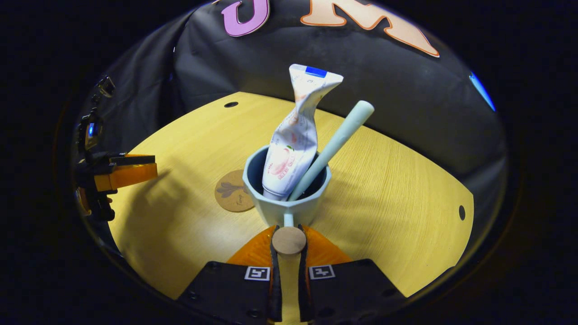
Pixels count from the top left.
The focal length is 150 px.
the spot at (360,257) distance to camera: 0.14 m
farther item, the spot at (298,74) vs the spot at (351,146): the spot at (351,146)
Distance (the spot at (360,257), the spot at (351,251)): 0.02 m
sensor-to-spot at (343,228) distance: 0.18 m
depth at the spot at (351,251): 0.15 m
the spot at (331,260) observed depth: 0.07 m
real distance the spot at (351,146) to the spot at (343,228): 0.20 m
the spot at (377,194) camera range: 0.21 m
